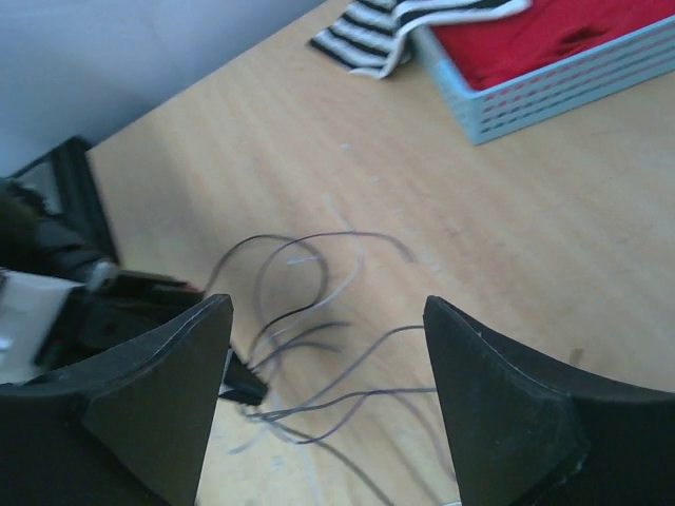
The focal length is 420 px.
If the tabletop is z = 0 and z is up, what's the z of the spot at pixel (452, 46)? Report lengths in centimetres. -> 5.2
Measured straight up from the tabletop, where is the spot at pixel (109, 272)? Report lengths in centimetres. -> 20.7
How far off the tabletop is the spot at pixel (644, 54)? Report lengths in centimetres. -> 4.5
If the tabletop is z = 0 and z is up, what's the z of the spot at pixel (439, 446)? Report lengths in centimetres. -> 0.0
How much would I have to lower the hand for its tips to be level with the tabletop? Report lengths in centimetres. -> 24.5
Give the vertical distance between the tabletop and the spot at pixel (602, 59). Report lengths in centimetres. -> 6.2
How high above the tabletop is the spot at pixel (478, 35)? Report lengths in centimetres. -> 5.4
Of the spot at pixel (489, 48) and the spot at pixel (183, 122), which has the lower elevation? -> spot at pixel (183, 122)
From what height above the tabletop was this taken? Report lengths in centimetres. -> 37.8
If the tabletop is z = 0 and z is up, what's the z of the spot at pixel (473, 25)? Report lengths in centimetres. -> 6.2
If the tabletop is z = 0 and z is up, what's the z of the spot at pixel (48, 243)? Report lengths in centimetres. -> 19.6
